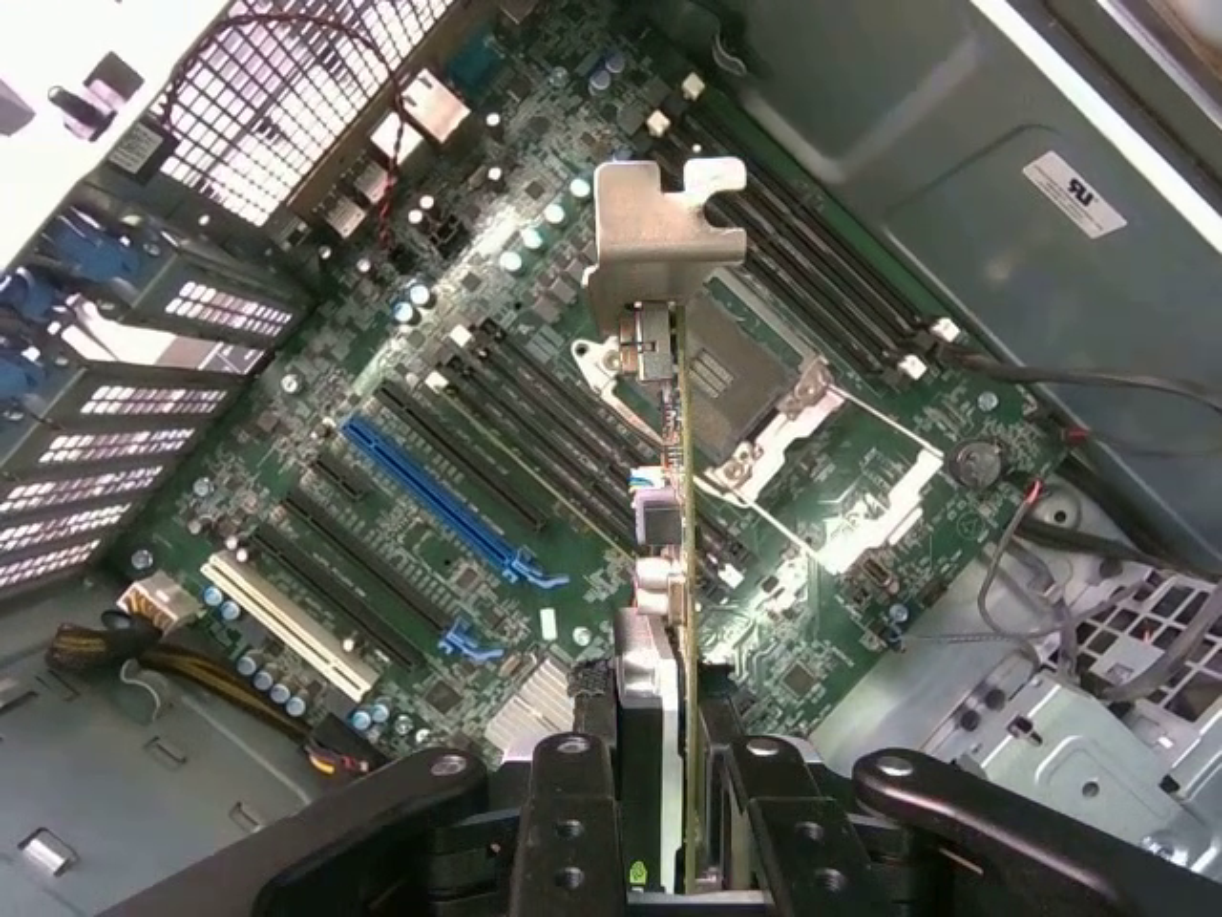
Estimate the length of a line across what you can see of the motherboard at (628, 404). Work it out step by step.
True span: about 30.5 cm
Opposite edges: (355, 727), (815, 184)
Apparent span = sqrt((815 - 355)^2 + (727 - 184)^2) = 712 px
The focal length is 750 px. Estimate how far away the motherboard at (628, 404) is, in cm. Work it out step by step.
Distance = focal length * true span / apparent span = 750 * 30.5 / 712 = 32.1 cm
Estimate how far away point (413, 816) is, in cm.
9.2
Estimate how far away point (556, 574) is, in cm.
32.6
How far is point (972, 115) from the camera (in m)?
0.219
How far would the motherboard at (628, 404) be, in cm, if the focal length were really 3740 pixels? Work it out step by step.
Distance = focal length * true span / apparent span = 3740 * 30.5 / 712 = 160.2 cm
